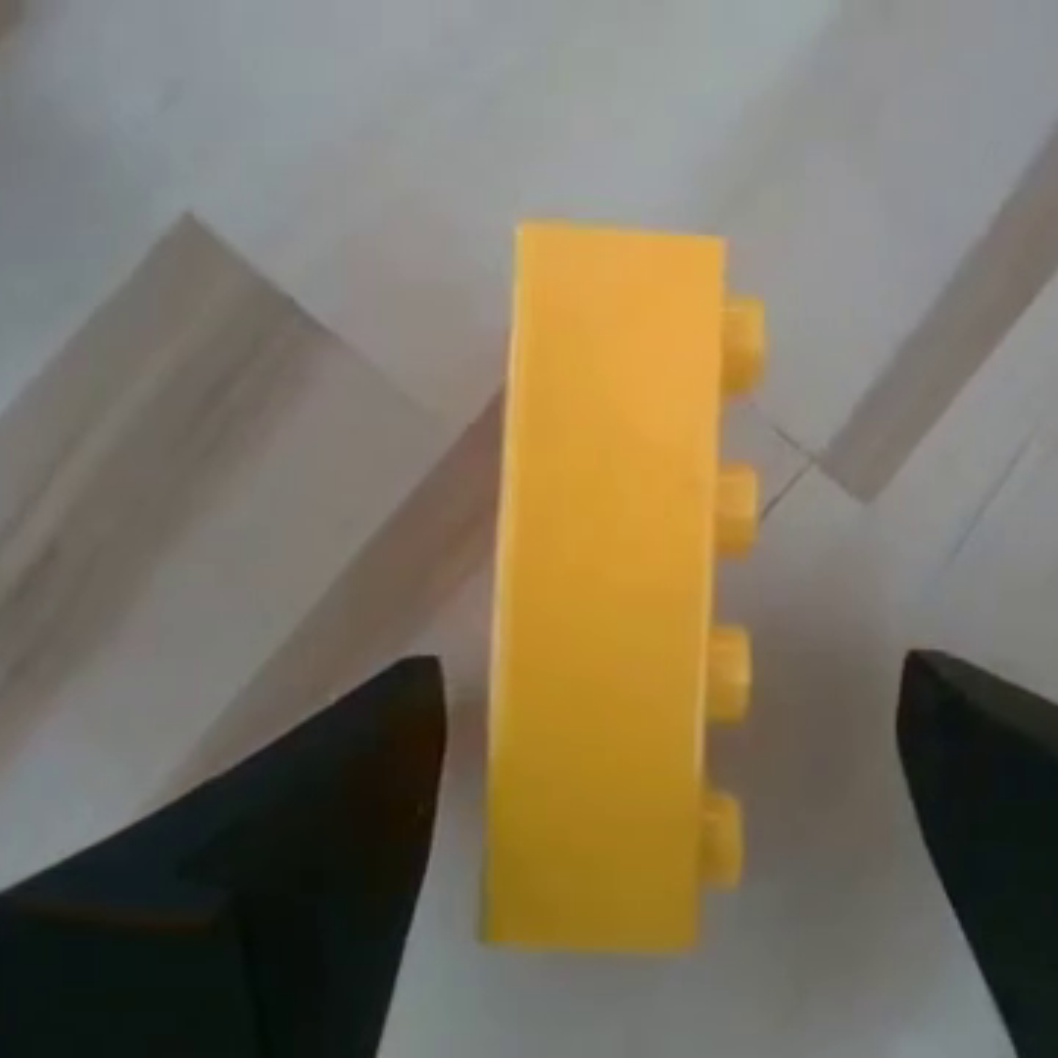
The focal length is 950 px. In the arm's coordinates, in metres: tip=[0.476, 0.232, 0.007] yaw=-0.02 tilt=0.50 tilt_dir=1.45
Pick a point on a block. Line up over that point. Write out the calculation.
Block: at (615, 592)
Going straight down, the gripper lands at: (670, 695)
Gap right in the picture ~ -0.009 m
Gap up in the picture ~ 0.009 m
Picture right, in the arm's axes = (cos(yaw), sin(yaw)) = (cos(-0.02), sin(-0.02)) = (1.000, -0.020)
Picture up, in the arm's axes = (-sin(yaw), cos(yaw)) = (0.020, 1.000)
Move = gap right * picture right + gap up * picture up = -0.009 * (1.000, -0.020) + 0.009 * (0.020, 1.000) = (-0.009, 0.009) m
Goal = tip + move = (0.476, 0.232) + (-0.009, 0.009) = (0.467, 0.241) m
Distance to move = sqrt((-0.009)**2 + 0.009**2) = 0.013 m
Lined up already (within 0.02 m)? 0.013 < 0.02, so yes
